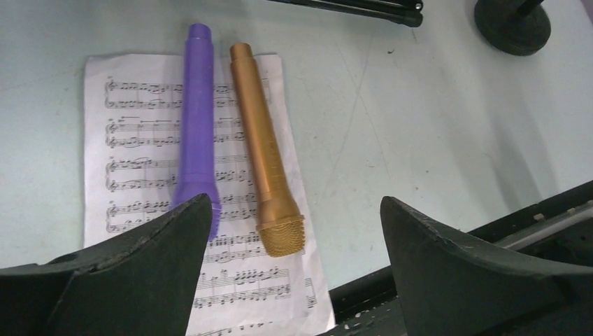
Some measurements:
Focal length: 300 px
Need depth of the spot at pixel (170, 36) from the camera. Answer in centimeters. 34.6
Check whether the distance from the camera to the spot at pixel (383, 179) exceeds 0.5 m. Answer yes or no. no
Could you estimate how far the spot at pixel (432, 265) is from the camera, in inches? 3.7
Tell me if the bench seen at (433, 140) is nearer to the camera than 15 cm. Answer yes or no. no
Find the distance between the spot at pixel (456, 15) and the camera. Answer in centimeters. 43.0
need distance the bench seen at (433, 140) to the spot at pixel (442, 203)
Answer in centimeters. 8.1
